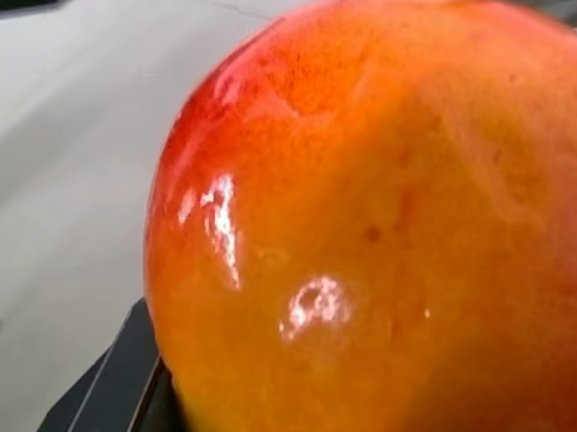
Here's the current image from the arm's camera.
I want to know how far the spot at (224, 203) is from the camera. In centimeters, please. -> 5.9 cm
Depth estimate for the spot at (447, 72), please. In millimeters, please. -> 56 mm
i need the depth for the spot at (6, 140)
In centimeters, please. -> 42.4 cm
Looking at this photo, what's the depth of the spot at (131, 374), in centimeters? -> 6.4 cm
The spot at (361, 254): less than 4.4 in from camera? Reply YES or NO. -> YES
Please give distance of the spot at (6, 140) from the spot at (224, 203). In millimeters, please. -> 415 mm
